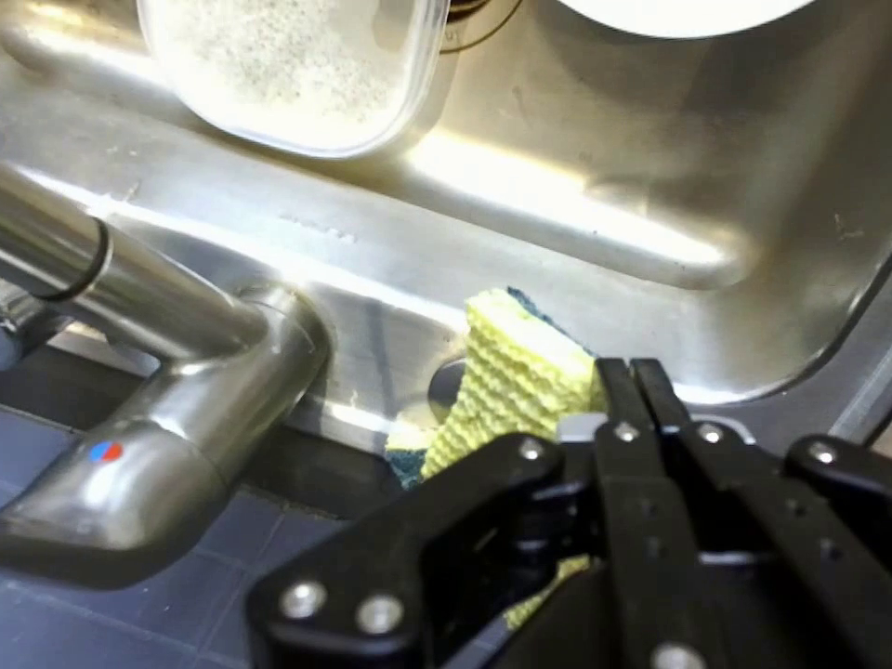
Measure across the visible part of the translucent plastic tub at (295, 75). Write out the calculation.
Physical span ≈ 14.0 cm
Edge pixels: (168, 79), (431, 79)
Span in the image = 431 - 168 = 263 px
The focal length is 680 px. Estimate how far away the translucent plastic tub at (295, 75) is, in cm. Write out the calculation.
Distance = focal length · physical span / span in the image = 680 · 14.0 / 263 = 36.2 cm
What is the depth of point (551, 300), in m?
0.342
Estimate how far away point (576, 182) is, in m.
0.389
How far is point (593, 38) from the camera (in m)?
0.363
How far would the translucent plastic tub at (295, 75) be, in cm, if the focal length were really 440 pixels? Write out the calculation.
Distance = focal length · physical span / span in the image = 440 · 14.0 / 263 = 23.4 cm
